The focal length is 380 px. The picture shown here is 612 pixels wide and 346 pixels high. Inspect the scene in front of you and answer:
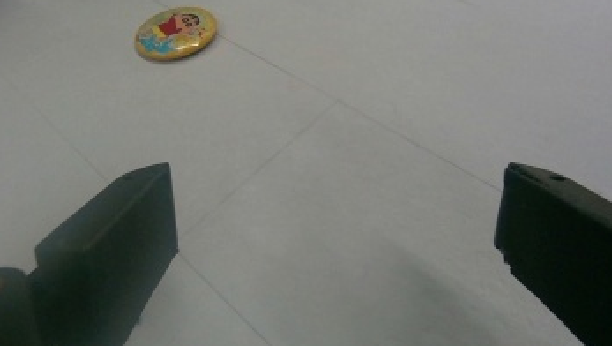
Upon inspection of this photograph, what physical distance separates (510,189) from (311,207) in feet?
0.229

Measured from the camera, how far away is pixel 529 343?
0.113 m

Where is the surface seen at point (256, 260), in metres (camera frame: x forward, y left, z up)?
(0.130, 0.017, -0.029)

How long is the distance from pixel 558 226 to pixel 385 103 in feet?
0.343

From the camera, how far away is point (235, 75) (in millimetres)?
185

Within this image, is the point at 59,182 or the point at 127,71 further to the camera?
the point at 127,71

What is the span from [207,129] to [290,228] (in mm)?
60

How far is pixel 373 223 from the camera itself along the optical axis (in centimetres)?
13.7

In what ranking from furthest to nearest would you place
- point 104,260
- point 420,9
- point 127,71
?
point 420,9 > point 127,71 > point 104,260

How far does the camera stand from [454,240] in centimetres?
13.2

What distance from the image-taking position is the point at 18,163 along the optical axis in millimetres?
157

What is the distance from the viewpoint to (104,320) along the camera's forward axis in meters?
0.065

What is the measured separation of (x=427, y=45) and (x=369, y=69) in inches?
1.42

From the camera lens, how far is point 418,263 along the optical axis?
0.128 metres

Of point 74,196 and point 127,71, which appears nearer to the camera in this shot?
point 74,196

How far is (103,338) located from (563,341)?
0.397 ft

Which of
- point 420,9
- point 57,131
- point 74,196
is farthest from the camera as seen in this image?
point 420,9

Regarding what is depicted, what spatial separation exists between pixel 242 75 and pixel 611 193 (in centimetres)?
15.9

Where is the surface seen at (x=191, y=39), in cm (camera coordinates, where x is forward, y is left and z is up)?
(19.2, 5.8, 6.8)

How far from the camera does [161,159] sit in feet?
0.512

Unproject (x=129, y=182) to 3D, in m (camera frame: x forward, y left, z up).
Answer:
(0.082, 0.038, -0.002)

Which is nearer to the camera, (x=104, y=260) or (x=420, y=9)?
(x=104, y=260)

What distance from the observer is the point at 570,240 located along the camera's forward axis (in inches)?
2.89
